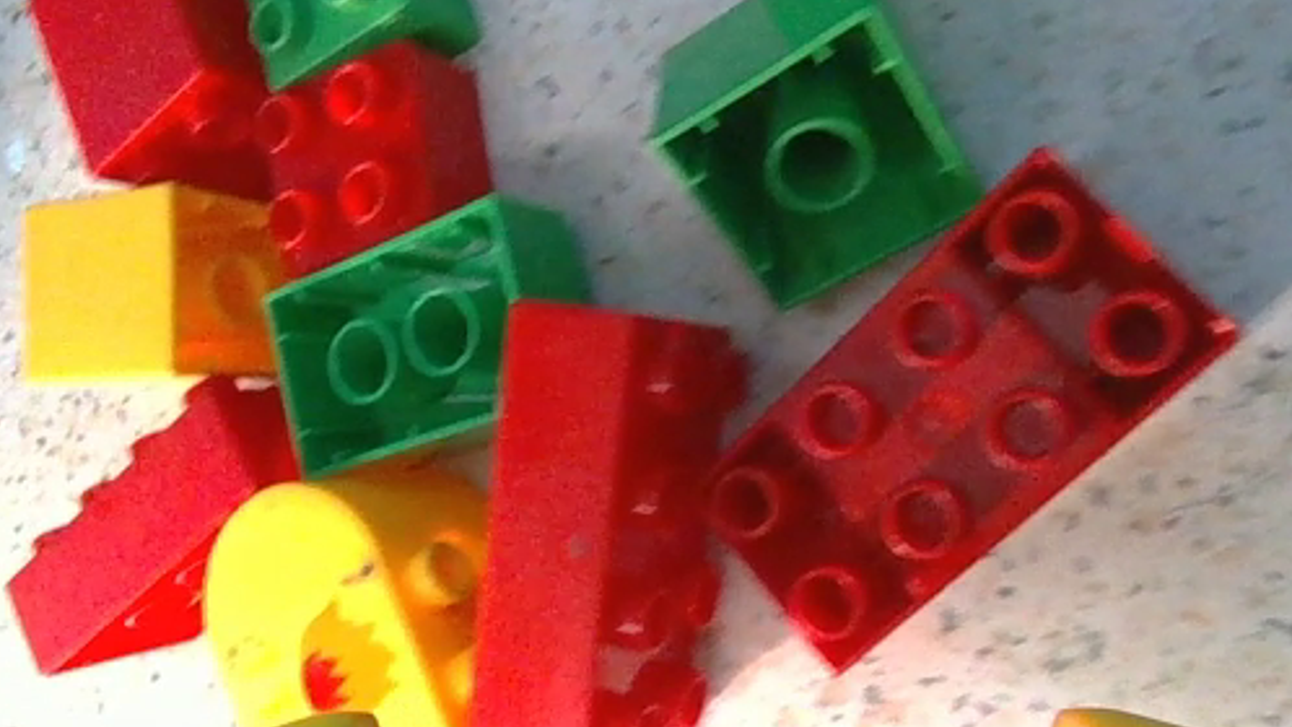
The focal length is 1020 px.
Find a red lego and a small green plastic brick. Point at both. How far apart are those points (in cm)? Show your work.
Red lego: pixel (1044, 331), depth: about 11.9 cm
Small green plastic brick: pixel (802, 128), depth: about 12.6 cm
Gap across the image: about 3.8 cm
Depth gap = 12.6 - 11.9 = 0.7 cm
Straight-line distance = sqrt(gap across the image^2 + depth gap^2) = sqrt(3.8^2 + 0.7^2) = 3.9 cm
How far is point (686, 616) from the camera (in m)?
0.146
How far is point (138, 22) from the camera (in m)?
0.166
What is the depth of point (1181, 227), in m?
0.130
